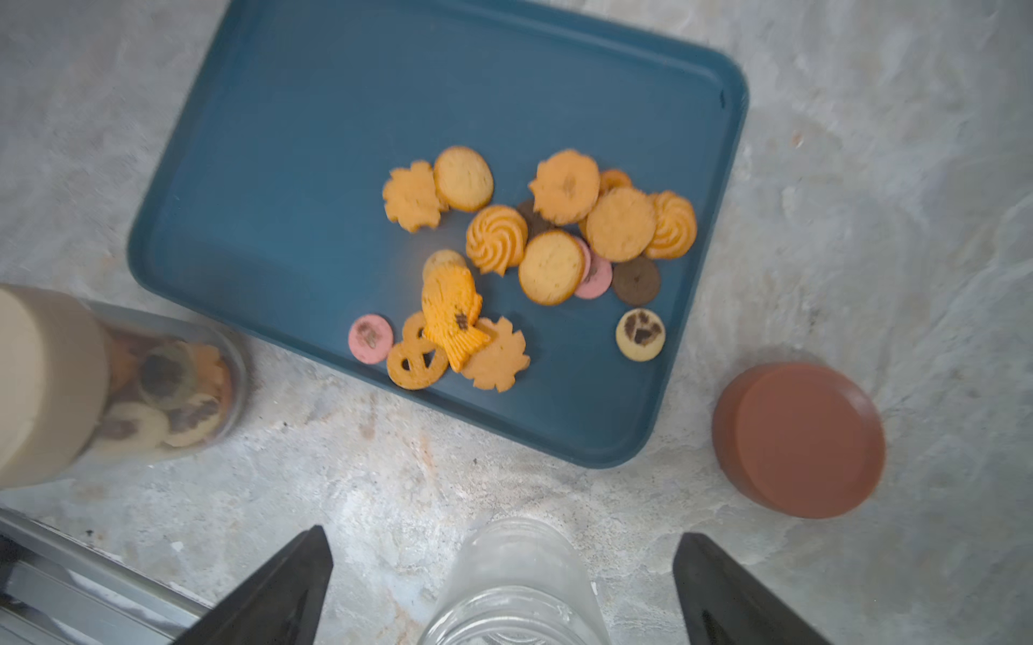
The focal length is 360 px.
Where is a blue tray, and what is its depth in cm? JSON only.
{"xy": [268, 167], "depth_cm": 26.7}
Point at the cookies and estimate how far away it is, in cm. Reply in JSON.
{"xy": [558, 239], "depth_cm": 21.9}
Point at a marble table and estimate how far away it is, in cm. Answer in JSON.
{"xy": [838, 167], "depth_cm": 23.6}
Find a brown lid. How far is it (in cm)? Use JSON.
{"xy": [799, 442], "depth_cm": 20.3}
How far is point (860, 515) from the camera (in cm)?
21.4
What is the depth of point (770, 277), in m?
0.233
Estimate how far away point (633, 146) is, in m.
0.247
